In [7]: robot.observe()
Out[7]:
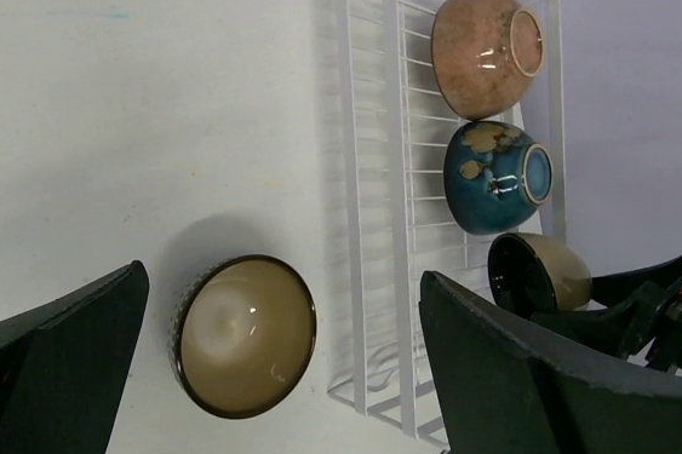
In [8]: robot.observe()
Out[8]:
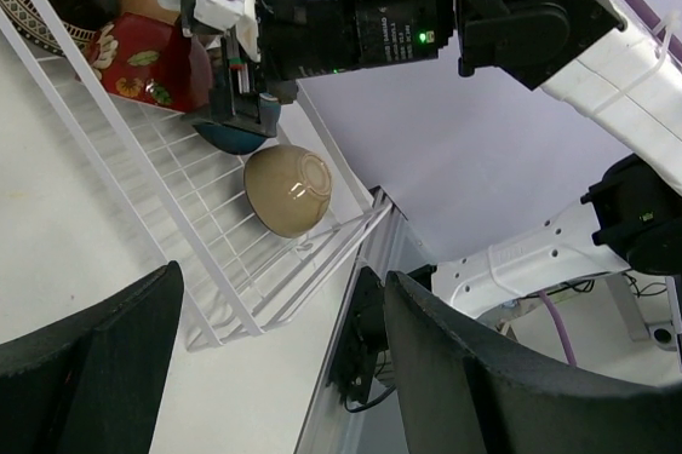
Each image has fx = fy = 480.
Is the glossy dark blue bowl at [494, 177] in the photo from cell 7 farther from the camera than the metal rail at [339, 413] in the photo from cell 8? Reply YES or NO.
NO

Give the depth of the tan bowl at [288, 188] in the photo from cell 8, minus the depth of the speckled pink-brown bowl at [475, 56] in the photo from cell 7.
0.068 meters

